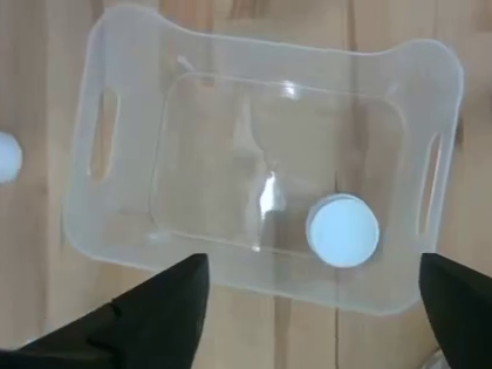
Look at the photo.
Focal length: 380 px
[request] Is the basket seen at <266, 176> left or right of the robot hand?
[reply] Left
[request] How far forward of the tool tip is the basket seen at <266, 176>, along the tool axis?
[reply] 6.7 inches
